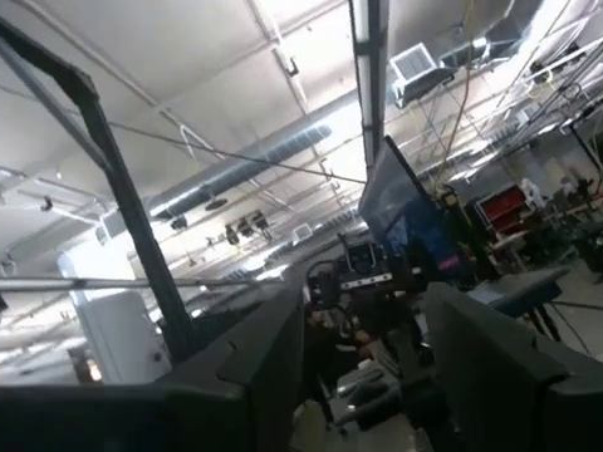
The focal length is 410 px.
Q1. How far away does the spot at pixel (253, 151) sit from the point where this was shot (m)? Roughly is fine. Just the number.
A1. 3.86

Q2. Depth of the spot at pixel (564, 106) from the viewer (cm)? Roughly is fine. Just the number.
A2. 468

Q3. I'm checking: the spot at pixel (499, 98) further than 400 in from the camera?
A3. No

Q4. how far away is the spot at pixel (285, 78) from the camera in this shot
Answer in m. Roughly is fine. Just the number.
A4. 3.33

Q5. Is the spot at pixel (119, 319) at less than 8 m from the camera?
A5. Yes

